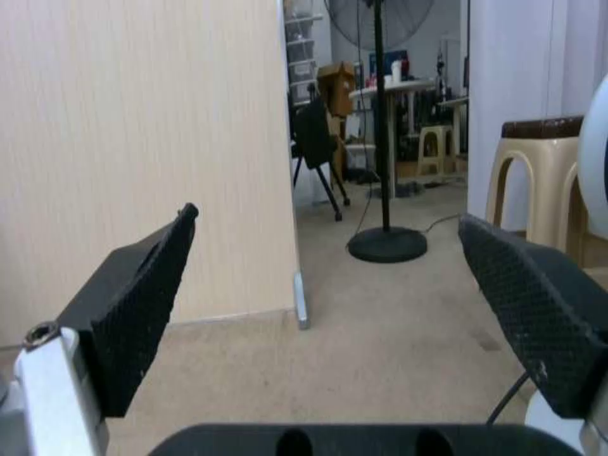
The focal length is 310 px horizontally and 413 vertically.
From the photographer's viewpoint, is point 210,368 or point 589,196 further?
point 210,368

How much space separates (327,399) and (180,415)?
1.211ft

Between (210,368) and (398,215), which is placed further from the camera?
(398,215)

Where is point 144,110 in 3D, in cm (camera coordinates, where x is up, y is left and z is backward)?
(30.8, 54.8, -104.6)

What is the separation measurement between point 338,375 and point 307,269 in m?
0.692

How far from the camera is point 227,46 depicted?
40.69 inches

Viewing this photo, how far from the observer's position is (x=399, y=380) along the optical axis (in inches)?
31.35

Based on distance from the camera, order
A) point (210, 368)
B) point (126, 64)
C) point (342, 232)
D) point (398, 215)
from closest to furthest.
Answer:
point (210, 368) → point (126, 64) → point (342, 232) → point (398, 215)

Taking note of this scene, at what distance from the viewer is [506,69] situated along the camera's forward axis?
1.247 m

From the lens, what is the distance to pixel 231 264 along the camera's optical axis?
1138 mm

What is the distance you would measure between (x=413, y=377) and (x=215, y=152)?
822mm

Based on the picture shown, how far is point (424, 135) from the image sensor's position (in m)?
3.364

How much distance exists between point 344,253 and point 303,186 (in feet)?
4.095

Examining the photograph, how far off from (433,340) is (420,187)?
2103 mm

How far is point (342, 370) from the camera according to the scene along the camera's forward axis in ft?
2.803

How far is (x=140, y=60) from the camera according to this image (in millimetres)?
1024

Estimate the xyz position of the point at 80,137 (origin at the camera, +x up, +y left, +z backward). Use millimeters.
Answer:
(239, 772, -1046)

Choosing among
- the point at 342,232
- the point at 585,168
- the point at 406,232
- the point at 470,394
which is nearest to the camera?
the point at 585,168

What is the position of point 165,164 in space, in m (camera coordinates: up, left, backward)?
(0.174, 0.488, -1.075)

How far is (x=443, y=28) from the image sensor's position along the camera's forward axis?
5.008 m

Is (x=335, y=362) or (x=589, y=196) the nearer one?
(x=589, y=196)

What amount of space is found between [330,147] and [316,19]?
2.505 meters

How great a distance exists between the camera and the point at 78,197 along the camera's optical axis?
1074 mm
